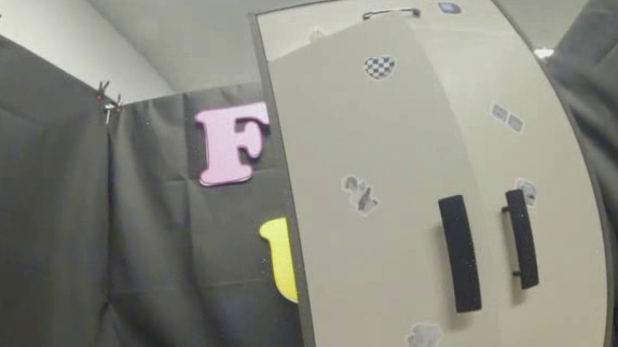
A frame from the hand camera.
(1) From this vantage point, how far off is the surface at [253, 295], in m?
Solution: Around 0.916 m.
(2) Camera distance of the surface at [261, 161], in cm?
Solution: Estimated at 112.2 cm.
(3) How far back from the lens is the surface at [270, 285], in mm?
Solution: Roughly 932 mm.
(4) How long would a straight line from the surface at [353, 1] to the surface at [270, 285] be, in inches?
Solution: Around 35.9 in, point to point.
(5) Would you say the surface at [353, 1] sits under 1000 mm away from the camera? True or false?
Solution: true
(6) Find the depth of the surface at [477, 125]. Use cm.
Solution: Depth: 62.7 cm.
